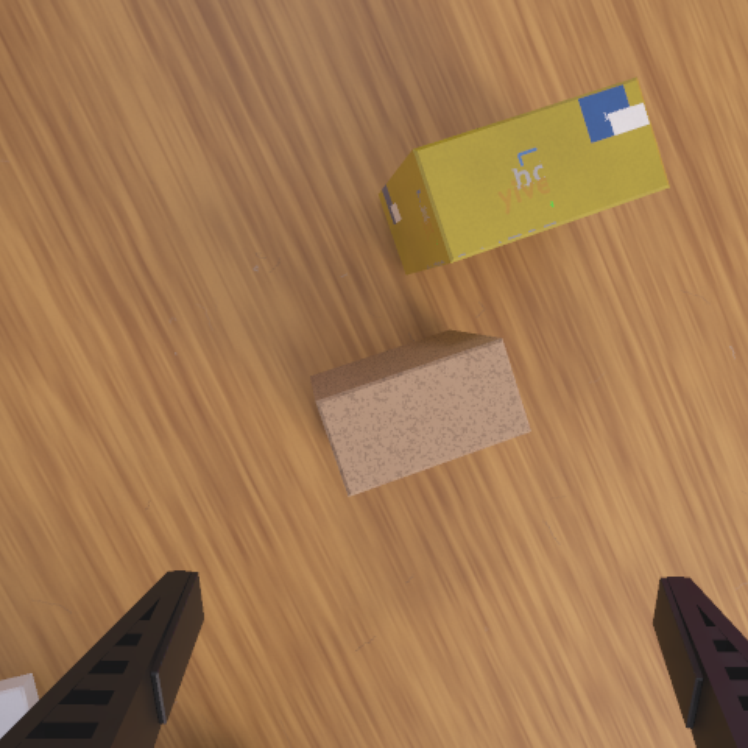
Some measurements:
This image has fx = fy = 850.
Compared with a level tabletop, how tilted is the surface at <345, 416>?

0 degrees

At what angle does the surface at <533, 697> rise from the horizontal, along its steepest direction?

0 degrees

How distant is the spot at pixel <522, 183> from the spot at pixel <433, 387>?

0.054 m

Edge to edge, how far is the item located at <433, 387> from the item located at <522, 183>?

0.022 m

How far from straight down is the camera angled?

7 degrees

